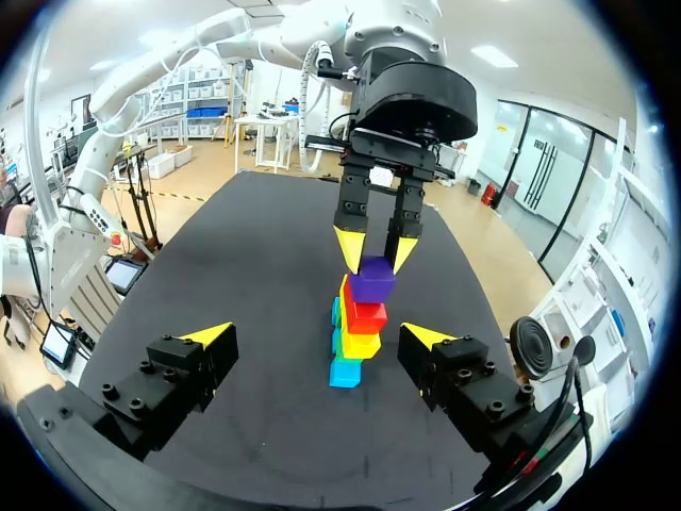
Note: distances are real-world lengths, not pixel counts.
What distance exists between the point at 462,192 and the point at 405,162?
4.29m

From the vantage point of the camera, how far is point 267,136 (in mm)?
3605

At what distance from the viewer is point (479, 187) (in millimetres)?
3518

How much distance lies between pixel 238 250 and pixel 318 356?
236mm

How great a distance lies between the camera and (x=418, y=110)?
0.327 ft

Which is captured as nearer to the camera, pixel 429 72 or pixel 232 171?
pixel 429 72

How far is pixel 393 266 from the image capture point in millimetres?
192

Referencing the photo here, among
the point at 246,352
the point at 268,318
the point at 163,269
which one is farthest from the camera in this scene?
the point at 163,269

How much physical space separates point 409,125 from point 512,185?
469.6cm

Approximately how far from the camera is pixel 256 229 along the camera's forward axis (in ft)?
1.47

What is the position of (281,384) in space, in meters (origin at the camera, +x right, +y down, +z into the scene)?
(-0.053, 0.159, 0.224)

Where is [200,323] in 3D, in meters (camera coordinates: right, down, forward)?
(-0.174, 0.103, 0.263)

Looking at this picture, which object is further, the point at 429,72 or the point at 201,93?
the point at 201,93

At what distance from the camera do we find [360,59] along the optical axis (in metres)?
0.15

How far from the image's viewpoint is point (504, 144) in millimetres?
2958

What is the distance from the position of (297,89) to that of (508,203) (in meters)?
4.42

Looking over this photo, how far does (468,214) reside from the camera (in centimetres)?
273.4

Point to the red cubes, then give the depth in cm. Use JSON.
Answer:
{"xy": [364, 311], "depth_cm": 19.1}

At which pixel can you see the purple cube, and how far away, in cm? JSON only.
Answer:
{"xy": [371, 283], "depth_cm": 18.0}
